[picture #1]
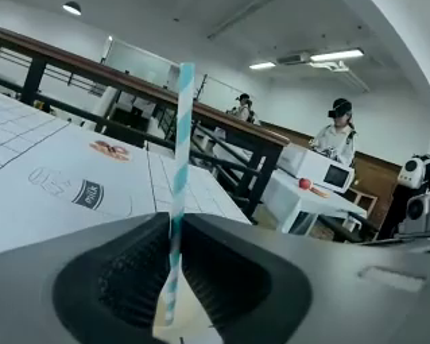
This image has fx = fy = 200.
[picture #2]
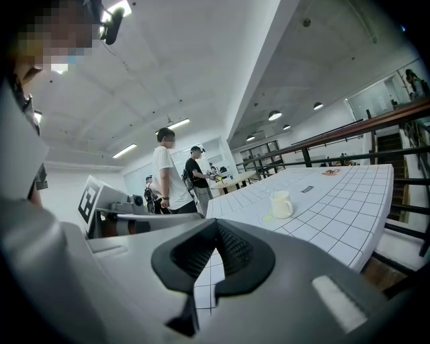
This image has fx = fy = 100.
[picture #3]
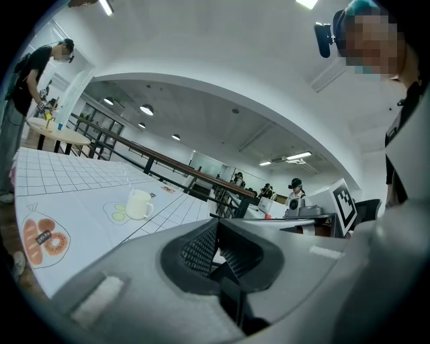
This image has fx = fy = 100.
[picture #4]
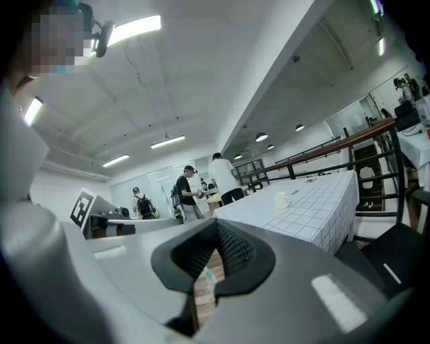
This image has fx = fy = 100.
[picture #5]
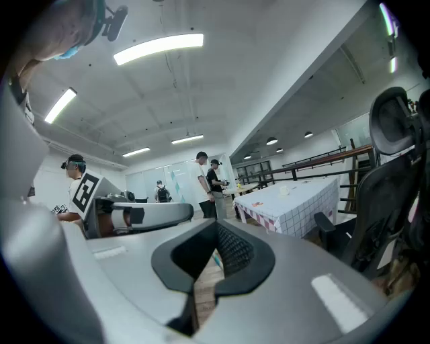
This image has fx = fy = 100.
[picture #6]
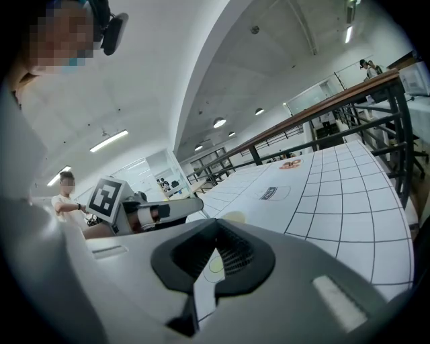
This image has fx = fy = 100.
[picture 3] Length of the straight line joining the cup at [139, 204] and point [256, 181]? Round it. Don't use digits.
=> five hundred forty-eight centimetres
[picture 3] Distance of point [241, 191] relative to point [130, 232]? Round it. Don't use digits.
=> one hundred nine centimetres
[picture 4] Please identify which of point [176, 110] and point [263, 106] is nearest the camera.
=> point [176, 110]
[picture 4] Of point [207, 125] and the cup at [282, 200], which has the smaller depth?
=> the cup at [282, 200]
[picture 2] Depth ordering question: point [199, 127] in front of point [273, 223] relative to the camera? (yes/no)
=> no
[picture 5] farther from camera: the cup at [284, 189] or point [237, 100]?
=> point [237, 100]
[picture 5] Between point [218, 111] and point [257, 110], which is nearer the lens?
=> point [257, 110]
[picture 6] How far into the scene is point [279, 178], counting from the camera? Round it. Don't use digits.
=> forty-three centimetres
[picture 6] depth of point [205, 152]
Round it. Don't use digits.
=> five hundred sixty-two centimetres
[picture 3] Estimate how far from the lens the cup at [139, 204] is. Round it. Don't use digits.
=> thirty centimetres
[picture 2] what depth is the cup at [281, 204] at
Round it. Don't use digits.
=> thirty-four centimetres
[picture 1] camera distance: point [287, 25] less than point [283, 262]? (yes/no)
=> no
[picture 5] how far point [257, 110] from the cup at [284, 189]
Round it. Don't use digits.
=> one hundred ninety-five centimetres
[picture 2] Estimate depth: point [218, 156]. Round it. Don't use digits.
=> four hundred forty-three centimetres
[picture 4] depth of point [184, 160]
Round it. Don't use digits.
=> four hundred twenty centimetres
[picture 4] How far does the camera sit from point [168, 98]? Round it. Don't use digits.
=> two hundred forty-three centimetres
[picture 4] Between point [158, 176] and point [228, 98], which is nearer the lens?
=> point [228, 98]
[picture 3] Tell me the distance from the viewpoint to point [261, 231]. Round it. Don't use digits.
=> seven centimetres
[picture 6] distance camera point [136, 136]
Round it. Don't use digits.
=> three hundred two centimetres
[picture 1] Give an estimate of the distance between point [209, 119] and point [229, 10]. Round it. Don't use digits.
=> four hundred nineteen centimetres
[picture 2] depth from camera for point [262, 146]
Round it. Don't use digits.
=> five hundred thirty-eight centimetres
